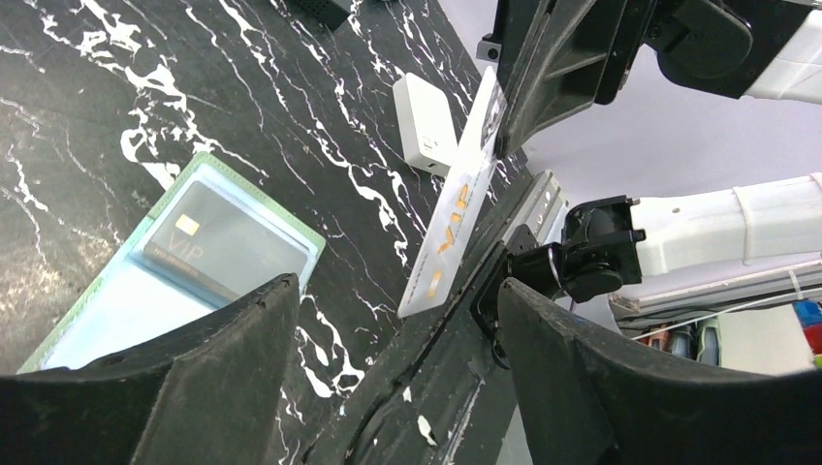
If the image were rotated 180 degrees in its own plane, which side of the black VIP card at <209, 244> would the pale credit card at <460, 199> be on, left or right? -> left
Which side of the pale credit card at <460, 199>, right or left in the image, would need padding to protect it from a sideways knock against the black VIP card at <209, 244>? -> left
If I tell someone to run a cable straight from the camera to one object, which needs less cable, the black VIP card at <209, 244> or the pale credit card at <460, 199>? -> the pale credit card
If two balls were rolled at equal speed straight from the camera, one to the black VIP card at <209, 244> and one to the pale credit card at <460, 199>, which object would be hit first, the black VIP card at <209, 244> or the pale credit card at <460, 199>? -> the pale credit card
